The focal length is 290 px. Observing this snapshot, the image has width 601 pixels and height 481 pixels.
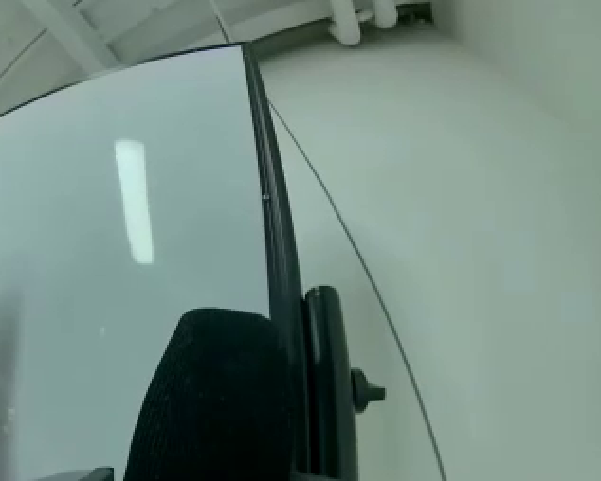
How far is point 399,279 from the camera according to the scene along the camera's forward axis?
0.549m

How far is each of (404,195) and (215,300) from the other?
1.989 ft

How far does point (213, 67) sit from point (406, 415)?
0.611 m

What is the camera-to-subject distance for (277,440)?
91 mm

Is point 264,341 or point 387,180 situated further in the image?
point 387,180

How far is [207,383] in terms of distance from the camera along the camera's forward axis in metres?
0.097

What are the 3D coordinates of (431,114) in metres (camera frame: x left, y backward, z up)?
(-0.393, -0.888, 0.377)

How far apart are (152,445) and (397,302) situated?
49.6 cm

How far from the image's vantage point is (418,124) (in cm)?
86.3

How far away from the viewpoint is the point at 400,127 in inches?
33.97

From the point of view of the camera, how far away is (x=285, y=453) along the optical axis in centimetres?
8.8

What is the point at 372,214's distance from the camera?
2.162 feet

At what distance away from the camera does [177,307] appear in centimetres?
17.2

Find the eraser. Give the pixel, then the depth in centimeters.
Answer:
(207,434), 8.4 centimeters

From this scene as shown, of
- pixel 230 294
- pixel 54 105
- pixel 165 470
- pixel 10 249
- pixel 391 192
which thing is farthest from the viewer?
pixel 391 192

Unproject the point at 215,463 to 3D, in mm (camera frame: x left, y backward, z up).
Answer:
(25, -78, -78)

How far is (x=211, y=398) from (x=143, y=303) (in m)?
0.113

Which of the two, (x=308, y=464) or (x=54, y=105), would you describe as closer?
(x=308, y=464)
